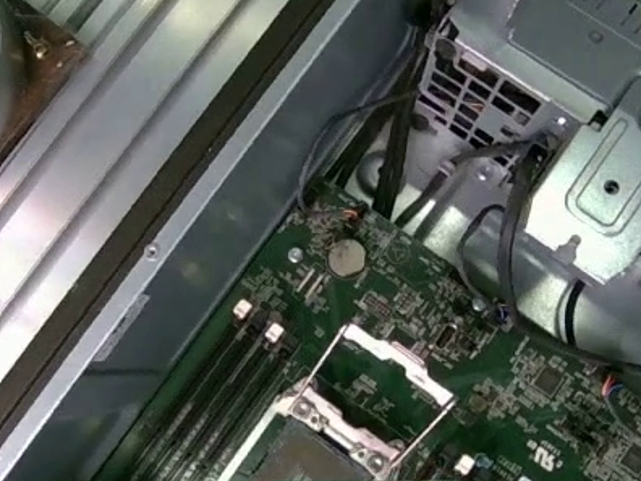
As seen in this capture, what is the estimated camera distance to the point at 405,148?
1.196 feet

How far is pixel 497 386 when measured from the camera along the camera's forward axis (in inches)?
12.97

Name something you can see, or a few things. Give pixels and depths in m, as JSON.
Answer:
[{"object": "cpu cover", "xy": [392, 376], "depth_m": 0.332}]

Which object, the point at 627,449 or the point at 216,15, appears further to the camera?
the point at 216,15

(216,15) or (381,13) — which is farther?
(216,15)

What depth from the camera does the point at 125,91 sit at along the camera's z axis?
0.389m

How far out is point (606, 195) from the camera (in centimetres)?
26.4

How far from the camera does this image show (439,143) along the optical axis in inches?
14.73

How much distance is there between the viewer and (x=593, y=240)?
0.856 ft

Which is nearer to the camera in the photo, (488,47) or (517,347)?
(488,47)

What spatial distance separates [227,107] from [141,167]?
0.624 feet

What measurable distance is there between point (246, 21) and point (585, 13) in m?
0.195

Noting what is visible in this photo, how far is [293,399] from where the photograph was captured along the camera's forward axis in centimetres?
32.8

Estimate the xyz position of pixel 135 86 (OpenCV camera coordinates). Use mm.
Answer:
(-111, -91, 390)

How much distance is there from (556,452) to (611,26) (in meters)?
0.204

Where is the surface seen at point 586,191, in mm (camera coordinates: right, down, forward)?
(109, -20, 264)

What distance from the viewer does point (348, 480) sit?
0.320 m

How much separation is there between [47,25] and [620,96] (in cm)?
31.8
